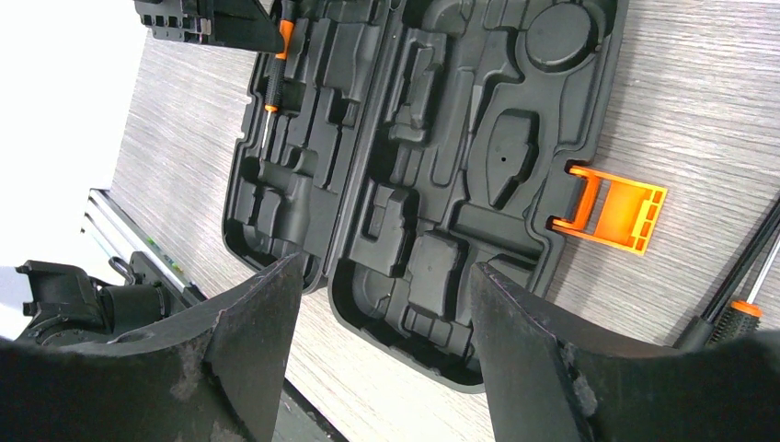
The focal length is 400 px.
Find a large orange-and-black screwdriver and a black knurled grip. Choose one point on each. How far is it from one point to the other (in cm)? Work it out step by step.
Large orange-and-black screwdriver: pixel (274, 108), depth ≈ 35.3 cm
Black knurled grip: pixel (277, 63), depth ≈ 35.2 cm
Offset in the image plane ≈ 3.9 cm
Depth offset = 35.3 − 35.2 = 0.1 cm
Straight-line distance = √(offset in the image plane² + depth offset²) = √(3.9² + 0.1²) = 3.9 cm
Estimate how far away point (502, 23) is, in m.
0.257
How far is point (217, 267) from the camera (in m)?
0.443
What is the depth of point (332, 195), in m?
0.315
